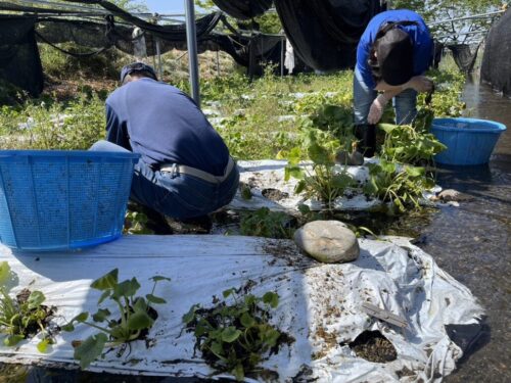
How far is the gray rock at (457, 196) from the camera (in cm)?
335.5
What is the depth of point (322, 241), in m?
2.064
